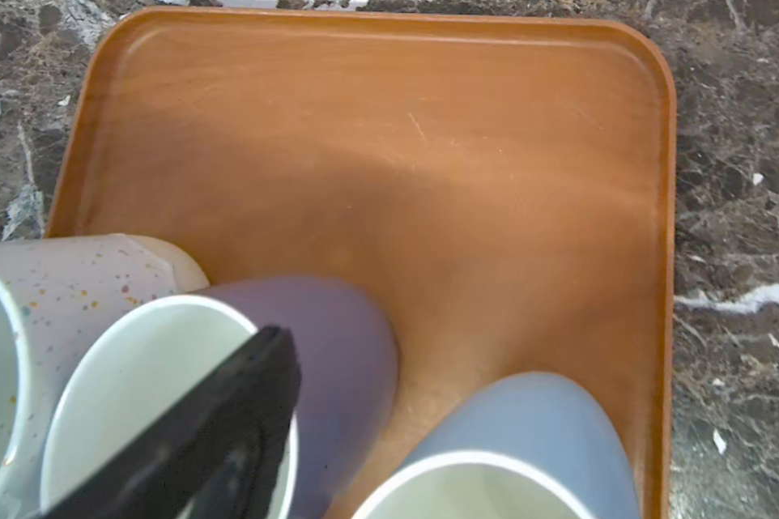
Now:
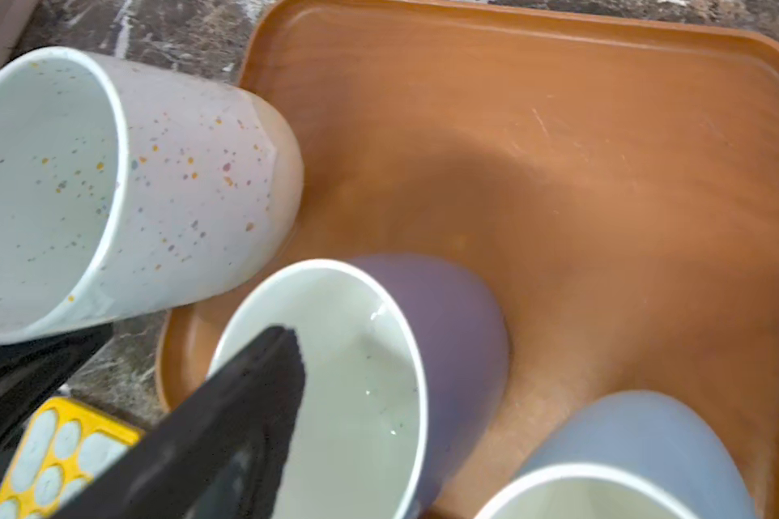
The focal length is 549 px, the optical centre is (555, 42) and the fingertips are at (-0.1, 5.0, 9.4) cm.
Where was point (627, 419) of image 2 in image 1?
[505, 402]
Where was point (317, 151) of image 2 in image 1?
[176, 181]
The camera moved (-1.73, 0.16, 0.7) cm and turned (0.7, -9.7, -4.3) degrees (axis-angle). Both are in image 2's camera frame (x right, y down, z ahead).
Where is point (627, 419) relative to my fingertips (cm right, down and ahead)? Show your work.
Match in image 1: (505, 402)
Lens distortion: small
With the camera's turn undone = (505, 402) rotated by (-0.7, 9.7, 4.3) degrees = (571, 408)
Disparity in x = 571 − 627 = -56 px
Pixels from centre = 571 − 555 = 16 px
Depth = (focal length × move right − pixels from centre × move ahead) / disparity = (549 × (-1.73) − 16 × 0.7) / (-56) = (-949.77 − 11.2) / (-56) = -960.97 / (-56) = 17.2 cm
Right of the camera ≈ 2.3 cm
Down from the camera ≈ 11.1 cm
Offset = (right, down, depth) − fingertips = (2.3, 11.1, 17.2) − (-0.1, 5.0, 9.4) = (2.4, 6.1, 7.8) cm
If I closed now, would that point be between the fingertips? no
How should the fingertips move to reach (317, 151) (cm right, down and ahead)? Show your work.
Match in image 1: (176, 181)
Lens distortion: small
With the camera's turn undone = (176, 181) rotated by (-0.7, 9.7, 4.3) degrees = (291, 152)
Disparity in x = 291 − 317 = -26 px
Pixels from centre = 291 − 555 = -264 px
Depth = (focal length × move right − pixels from centre × move ahead) / disparity = (549 × (-1.73) − (-264) × 0.7) / (-26) = (-949.77 − (-184.8)) / (-26) = -764.97 / (-26) = 29.4 cm
Right of the camera ≈ -12.8 cm
Down from the camera ≈ 5.5 cm
Offset = (right, down, depth) − fingertips = (-12.8, 5.5, 29.4) − (-0.1, 5.0, 9.4) = (-12.7, 0.5, 20.0) cm
If I closed now, would that point be between the fingertips? no
